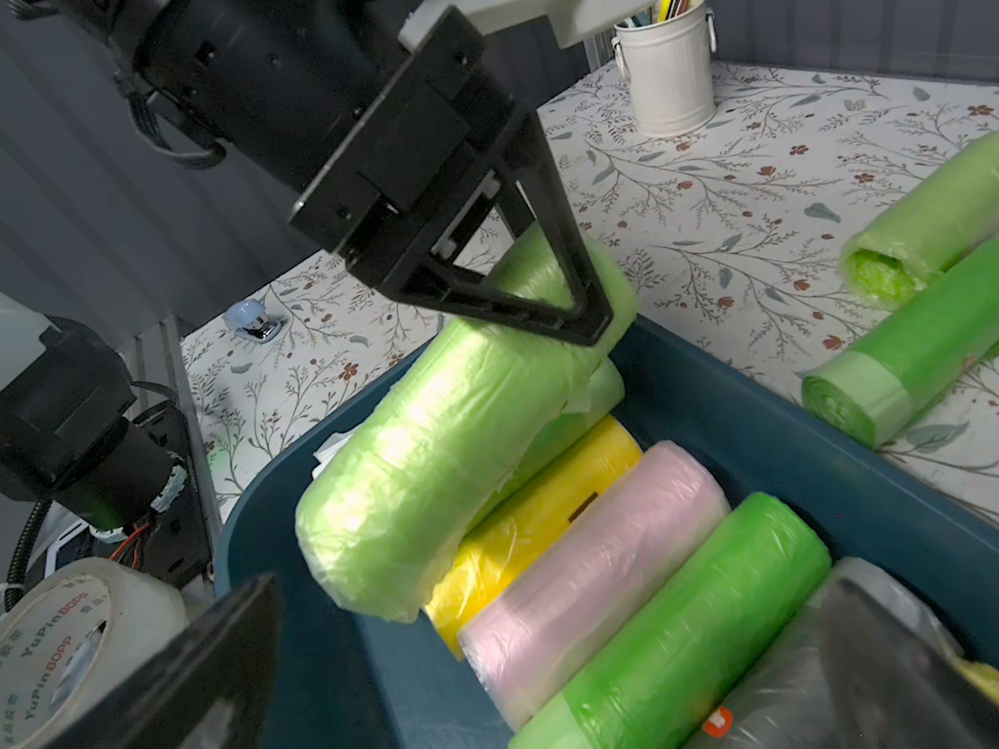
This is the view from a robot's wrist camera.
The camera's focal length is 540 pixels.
From the camera's view, the light green roll at (440, 430) is located, with respect to the hand, on the left.
Pushing the yellow roll at (542, 506) to the light green roll at (440, 430) moves it, in depth from the camera, closer
